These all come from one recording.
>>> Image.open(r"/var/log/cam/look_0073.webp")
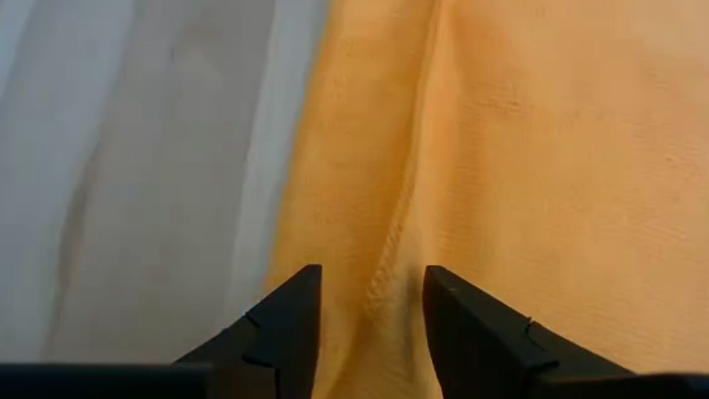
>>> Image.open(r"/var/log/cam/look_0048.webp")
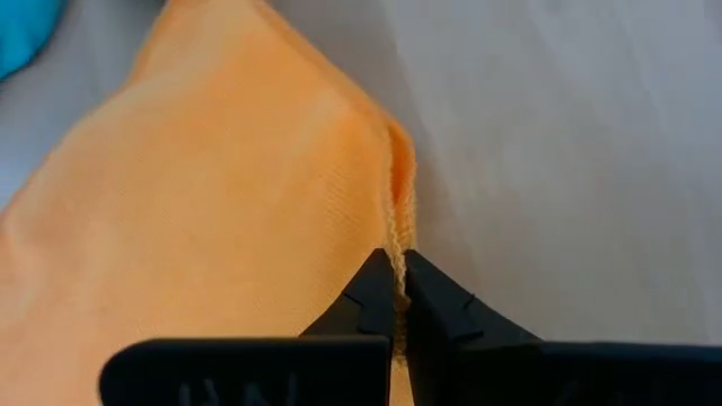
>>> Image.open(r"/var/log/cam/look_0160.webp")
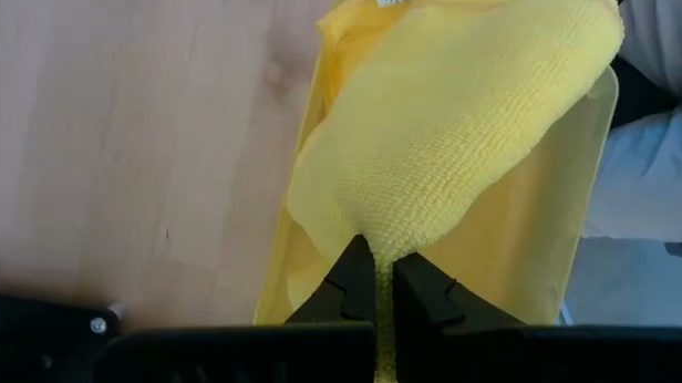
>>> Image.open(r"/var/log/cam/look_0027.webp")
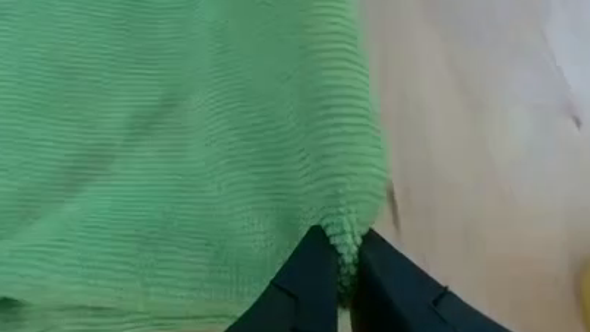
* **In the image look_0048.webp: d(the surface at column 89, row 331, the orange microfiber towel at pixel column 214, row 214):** 90 millimeters
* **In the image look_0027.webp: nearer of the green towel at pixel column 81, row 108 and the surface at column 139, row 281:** The surface at column 139, row 281
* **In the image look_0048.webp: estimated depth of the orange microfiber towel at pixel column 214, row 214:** 154 millimeters
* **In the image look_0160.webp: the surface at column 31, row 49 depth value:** 230 millimeters
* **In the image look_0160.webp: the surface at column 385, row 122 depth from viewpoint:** 109 millimeters
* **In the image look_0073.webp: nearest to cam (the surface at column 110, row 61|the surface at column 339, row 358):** The surface at column 339, row 358
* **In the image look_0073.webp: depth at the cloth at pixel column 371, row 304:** 114 millimeters
